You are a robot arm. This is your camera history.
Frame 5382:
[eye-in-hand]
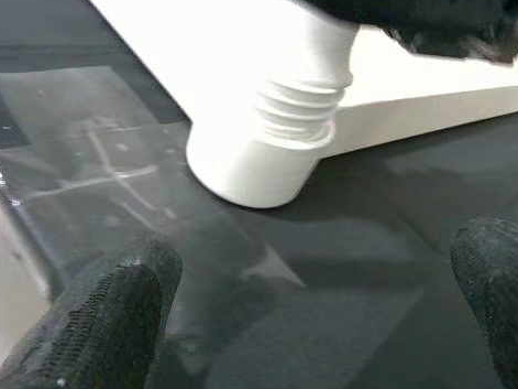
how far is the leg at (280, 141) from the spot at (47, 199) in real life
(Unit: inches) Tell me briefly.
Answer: Roughly 3.3 in.
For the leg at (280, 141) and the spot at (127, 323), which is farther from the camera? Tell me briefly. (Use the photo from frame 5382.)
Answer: The leg at (280, 141).
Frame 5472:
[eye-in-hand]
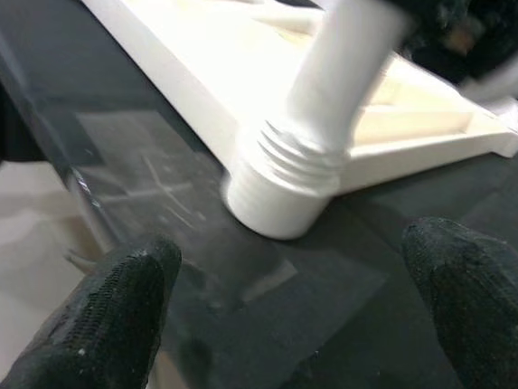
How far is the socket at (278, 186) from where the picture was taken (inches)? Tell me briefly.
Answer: 6.9 in, roughly.
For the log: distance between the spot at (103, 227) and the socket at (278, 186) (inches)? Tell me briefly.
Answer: Best guess: 3.3 in.
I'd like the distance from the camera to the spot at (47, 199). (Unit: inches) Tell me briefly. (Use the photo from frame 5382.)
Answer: I'd say 6.3 in.
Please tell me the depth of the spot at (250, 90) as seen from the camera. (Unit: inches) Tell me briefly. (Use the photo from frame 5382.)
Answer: I'd say 6.1 in.
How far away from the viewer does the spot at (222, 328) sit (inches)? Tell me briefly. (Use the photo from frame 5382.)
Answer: Depth: 5.8 in.
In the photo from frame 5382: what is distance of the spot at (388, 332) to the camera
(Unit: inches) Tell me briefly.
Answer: It's roughly 6.6 in from the lens.
